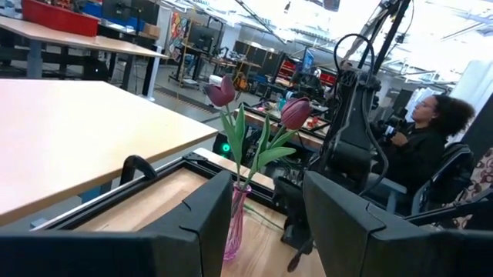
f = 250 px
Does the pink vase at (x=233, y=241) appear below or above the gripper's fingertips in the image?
Below.
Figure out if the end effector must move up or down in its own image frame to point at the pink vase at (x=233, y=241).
Down.
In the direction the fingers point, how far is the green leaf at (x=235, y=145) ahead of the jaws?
0.305 m.
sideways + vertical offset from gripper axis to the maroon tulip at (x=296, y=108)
Right by 0.057 m, down by 0.022 m.
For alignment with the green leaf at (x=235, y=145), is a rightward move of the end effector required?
No.
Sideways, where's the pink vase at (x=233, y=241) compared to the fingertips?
Left by 0.038 m.
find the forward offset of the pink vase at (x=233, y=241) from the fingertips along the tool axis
0.279 m.
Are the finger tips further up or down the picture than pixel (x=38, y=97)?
Down.
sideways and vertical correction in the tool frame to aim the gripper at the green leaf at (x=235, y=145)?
Left by 0.033 m, down by 0.099 m.
